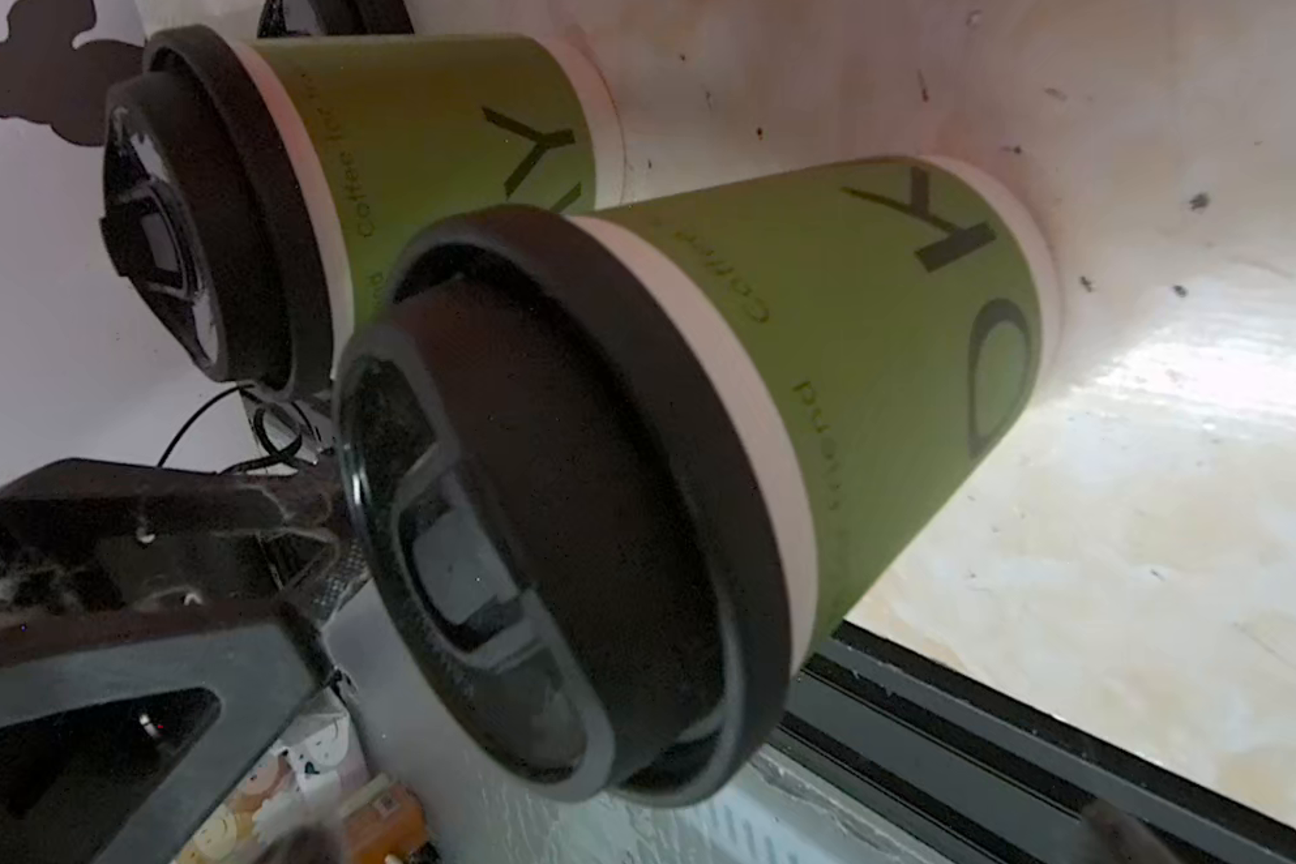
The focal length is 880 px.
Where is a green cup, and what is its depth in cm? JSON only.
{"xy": [672, 405], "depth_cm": 10.4}
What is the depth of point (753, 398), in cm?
11.1
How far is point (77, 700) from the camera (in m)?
0.135
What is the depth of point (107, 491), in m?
0.184
